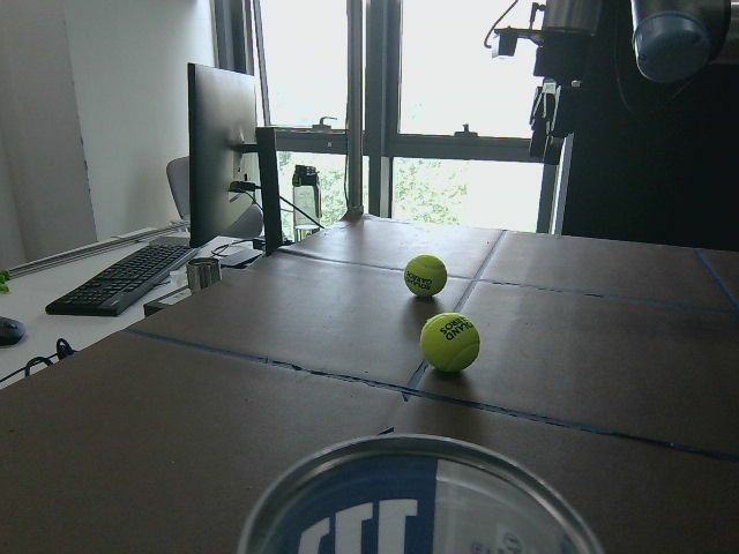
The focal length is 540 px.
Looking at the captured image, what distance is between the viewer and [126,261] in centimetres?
130.5

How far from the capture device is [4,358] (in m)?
0.85

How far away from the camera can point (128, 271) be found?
1.23 m

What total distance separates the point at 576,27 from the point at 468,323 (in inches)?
16.46

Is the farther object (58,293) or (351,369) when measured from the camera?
(58,293)

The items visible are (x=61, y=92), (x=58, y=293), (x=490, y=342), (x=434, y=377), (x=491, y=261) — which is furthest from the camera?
(x=61, y=92)

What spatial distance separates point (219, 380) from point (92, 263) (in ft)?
3.01

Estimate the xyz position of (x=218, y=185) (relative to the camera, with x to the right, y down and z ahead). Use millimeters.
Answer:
(-301, -189, 1071)

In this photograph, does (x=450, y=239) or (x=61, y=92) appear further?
(x=61, y=92)

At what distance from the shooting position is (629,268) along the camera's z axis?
100.6cm

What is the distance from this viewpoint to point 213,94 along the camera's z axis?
1.01 meters

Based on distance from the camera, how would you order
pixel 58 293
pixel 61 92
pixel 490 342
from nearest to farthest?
pixel 490 342
pixel 58 293
pixel 61 92

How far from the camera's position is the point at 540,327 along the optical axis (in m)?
0.74

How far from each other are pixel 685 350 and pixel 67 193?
2.31 metres

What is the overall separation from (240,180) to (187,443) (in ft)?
2.77

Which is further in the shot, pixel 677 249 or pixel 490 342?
pixel 677 249

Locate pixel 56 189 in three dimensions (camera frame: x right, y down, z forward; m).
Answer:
(-1.312, -0.377, 2.239)

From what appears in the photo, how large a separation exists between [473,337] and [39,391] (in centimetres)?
47.1

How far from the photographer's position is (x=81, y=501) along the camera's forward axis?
0.42 metres

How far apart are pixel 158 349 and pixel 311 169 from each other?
0.81 meters

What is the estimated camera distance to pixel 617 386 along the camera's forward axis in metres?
0.59

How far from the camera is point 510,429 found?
0.51m

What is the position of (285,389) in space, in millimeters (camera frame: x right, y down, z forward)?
(-91, 118, 579)
